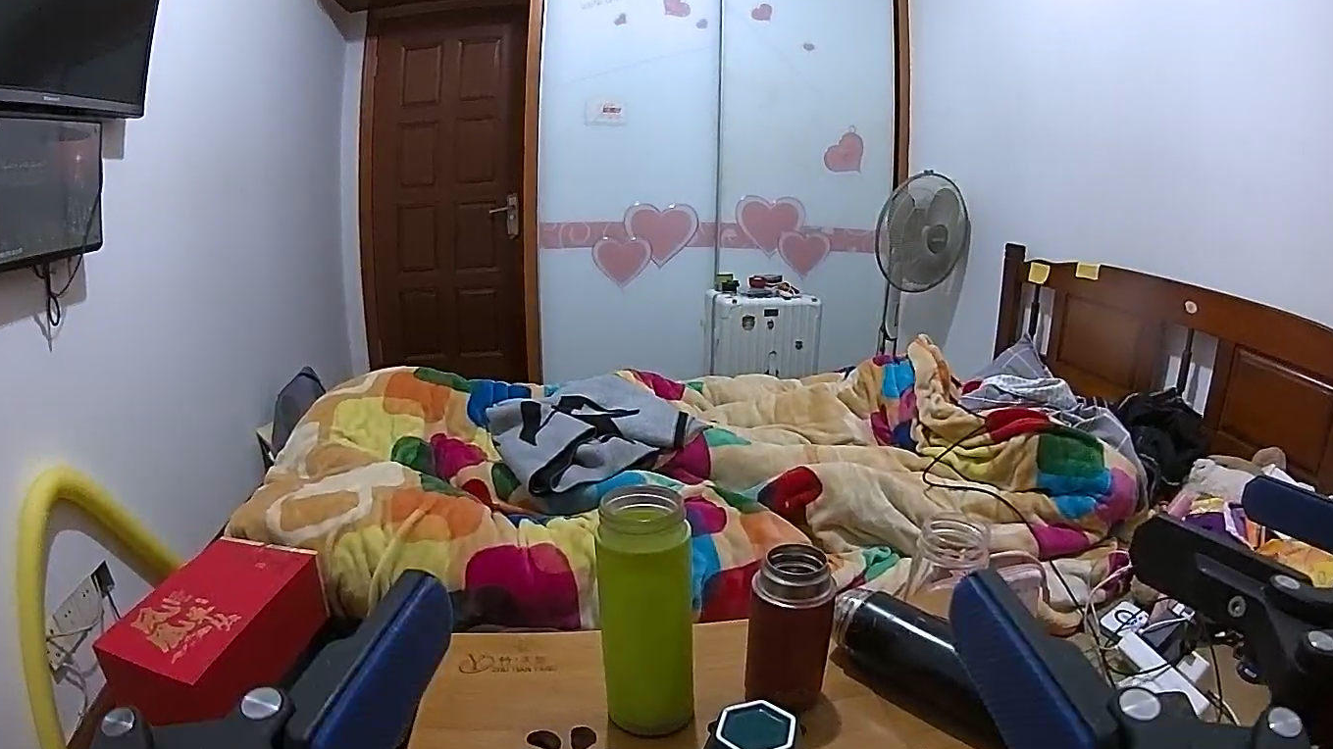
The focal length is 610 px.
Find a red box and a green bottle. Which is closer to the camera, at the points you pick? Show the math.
Red box: pixel (230, 622), depth ~ 42.6 cm
Green bottle: pixel (643, 533), depth ~ 35.6 cm
Depths: 35.6 < 42.6
Closer to the camera: green bottle
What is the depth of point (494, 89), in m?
2.504
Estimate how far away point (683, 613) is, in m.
0.379
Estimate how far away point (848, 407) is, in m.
1.271
